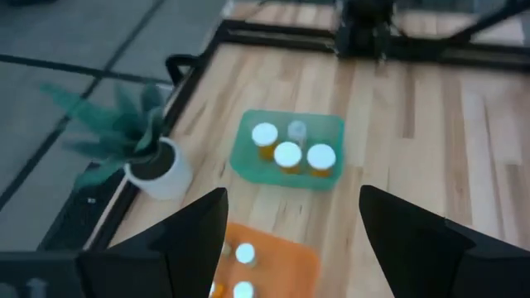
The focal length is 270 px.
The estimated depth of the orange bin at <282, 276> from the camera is 16in.
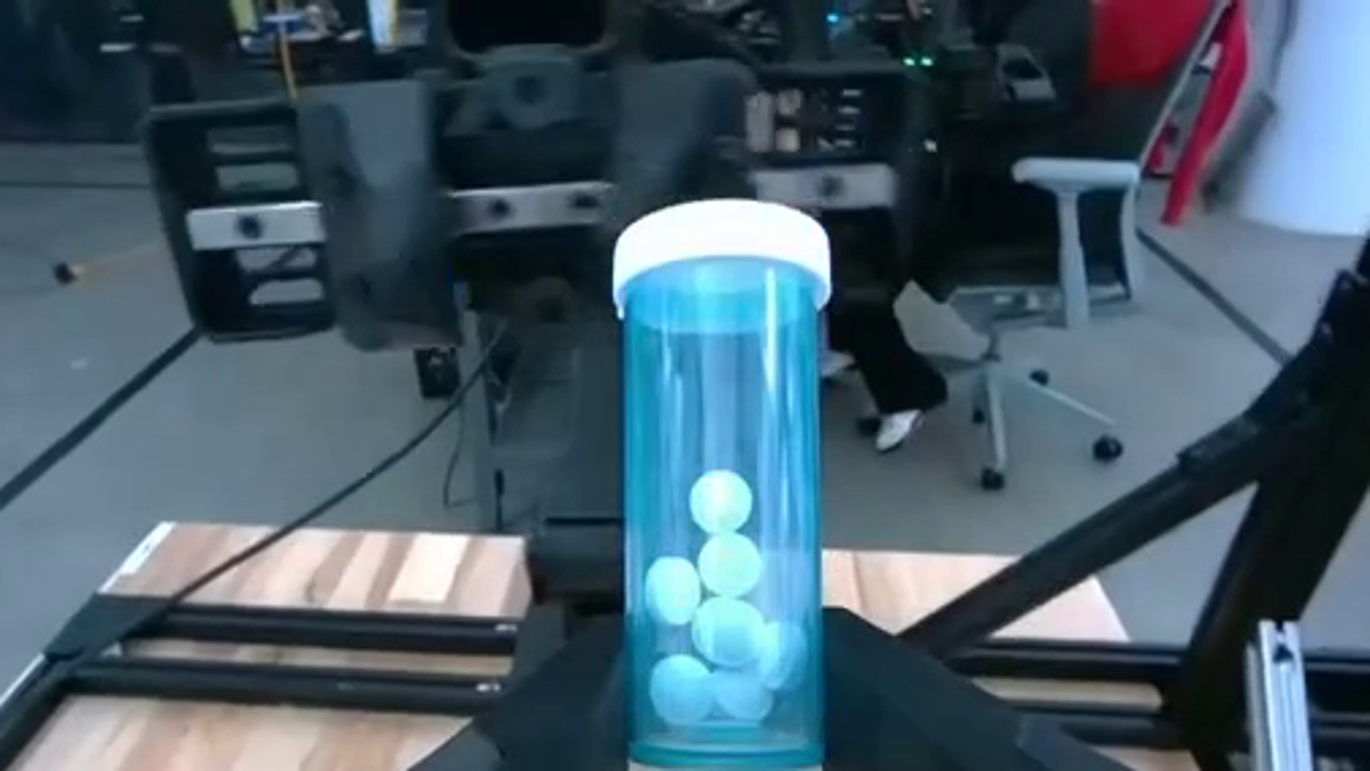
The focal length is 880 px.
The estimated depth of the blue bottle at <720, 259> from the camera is 4in.
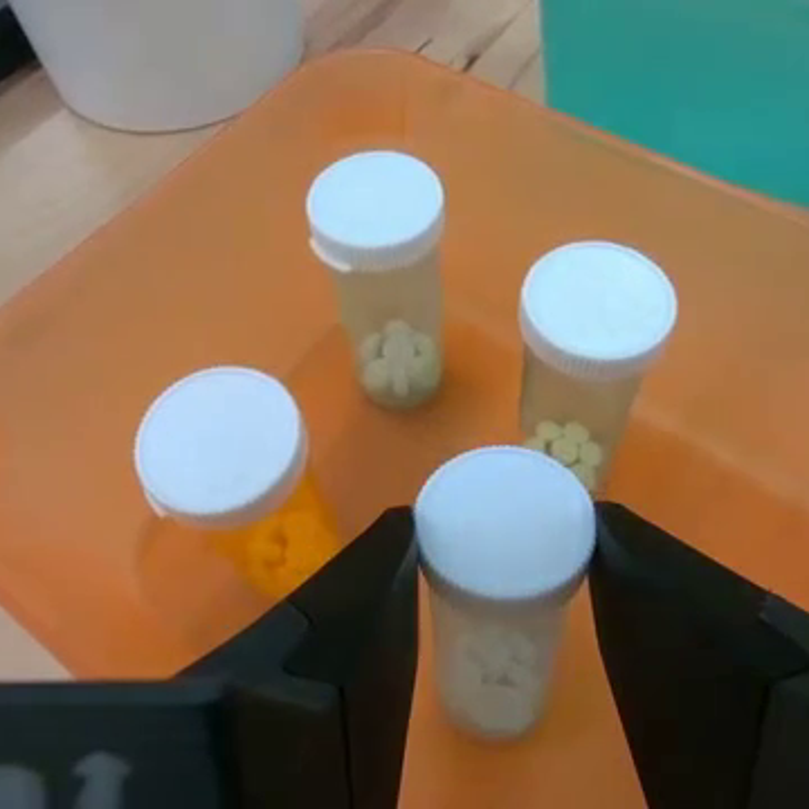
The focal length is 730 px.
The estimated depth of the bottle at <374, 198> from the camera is 6in.
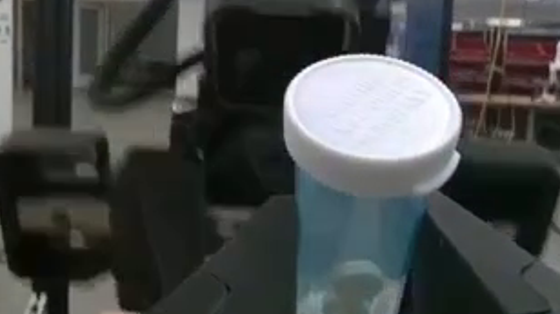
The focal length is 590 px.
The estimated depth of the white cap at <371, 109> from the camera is 3in.
